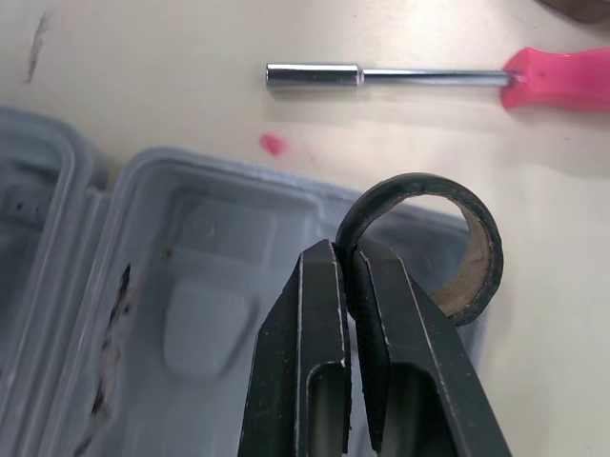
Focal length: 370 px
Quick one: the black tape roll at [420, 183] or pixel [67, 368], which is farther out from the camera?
Pixel [67, 368]
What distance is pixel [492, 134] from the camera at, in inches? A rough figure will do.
5 in
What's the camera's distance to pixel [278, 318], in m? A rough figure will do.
0.07 m
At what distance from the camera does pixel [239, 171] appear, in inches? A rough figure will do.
5 in
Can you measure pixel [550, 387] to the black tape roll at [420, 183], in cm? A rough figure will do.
9 cm
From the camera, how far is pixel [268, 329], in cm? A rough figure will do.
7 cm
